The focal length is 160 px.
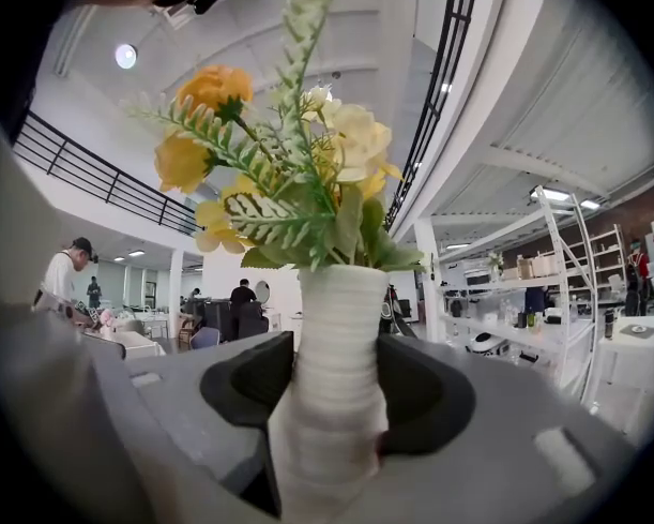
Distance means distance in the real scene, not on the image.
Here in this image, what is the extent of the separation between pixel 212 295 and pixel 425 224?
5356mm

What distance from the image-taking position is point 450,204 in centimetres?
245.8

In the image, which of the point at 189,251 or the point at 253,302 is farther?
the point at 189,251

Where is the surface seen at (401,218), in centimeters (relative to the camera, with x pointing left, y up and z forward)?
(-160.9, 93.9, 318.6)

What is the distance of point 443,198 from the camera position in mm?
1840

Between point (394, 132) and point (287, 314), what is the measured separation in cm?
546.4

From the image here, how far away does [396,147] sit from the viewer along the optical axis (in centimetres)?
403.1

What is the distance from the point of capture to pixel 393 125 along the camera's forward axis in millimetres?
3219

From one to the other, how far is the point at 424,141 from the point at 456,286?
2.407 meters

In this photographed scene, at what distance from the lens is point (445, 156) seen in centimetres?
132.5

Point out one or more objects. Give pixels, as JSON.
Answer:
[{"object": "white ribbed vase", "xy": [333, 338]}]

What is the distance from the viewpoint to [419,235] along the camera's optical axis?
100.07 inches

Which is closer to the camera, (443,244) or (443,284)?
(443,284)

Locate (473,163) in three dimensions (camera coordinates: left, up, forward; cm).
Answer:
(-150.4, 100.3, 112.2)

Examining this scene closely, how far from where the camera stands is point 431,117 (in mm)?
1583

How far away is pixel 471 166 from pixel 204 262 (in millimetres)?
6072

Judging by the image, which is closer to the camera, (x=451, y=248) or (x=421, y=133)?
(x=421, y=133)

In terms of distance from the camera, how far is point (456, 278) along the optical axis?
167.3 cm
